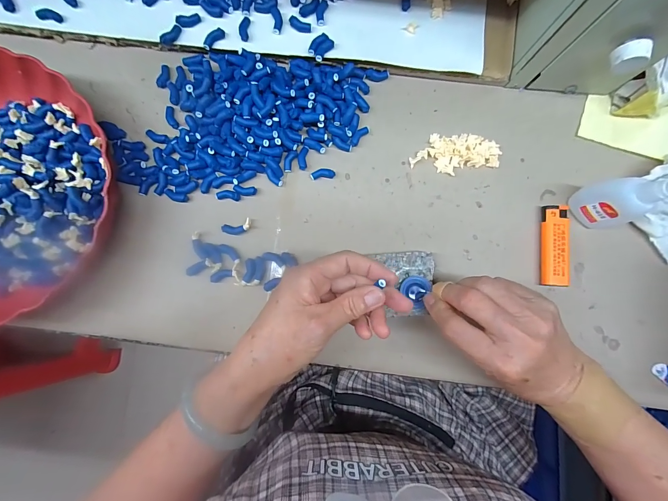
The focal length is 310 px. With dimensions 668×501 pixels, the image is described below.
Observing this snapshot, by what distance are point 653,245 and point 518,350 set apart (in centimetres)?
23.2

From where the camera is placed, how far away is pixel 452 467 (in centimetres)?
24.1

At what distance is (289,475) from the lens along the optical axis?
8.44 inches

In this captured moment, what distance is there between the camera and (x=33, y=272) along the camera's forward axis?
298 millimetres

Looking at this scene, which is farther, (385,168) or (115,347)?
(115,347)

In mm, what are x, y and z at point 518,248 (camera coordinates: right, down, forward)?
(190, -2, 316)

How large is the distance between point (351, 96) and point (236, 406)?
11.68 inches

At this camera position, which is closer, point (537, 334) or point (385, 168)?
point (537, 334)

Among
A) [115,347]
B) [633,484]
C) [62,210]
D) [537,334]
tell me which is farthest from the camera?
[115,347]

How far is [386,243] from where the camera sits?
31.7cm

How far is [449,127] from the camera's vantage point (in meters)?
0.325

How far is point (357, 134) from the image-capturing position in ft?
1.038

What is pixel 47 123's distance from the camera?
297 mm

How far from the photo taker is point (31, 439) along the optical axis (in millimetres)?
1482

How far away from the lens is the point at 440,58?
31.0 centimetres

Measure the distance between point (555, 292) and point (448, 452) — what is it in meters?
0.208

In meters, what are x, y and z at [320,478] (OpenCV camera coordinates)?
(-0.009, 0.158, 0.213)

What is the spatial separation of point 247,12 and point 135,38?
117 mm

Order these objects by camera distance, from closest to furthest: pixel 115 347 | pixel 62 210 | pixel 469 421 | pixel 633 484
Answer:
pixel 633 484, pixel 62 210, pixel 469 421, pixel 115 347

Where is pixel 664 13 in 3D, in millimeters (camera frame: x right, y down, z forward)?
(250, -179, 233)

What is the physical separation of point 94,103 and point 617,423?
0.547 metres

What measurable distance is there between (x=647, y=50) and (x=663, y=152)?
0.129 metres

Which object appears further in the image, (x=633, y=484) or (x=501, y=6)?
(x=501, y=6)
